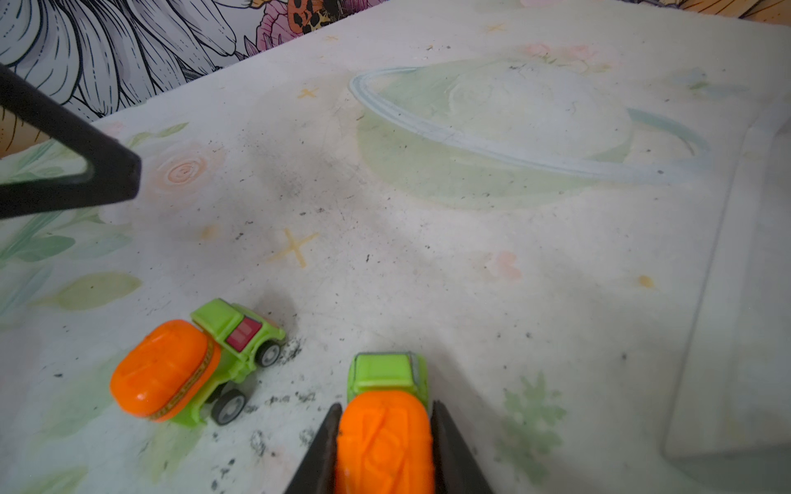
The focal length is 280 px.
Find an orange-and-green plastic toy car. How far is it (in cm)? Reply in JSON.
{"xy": [174, 374], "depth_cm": 9.2}
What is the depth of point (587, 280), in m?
0.13
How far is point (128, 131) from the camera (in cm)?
27.7
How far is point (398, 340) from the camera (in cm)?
12.5
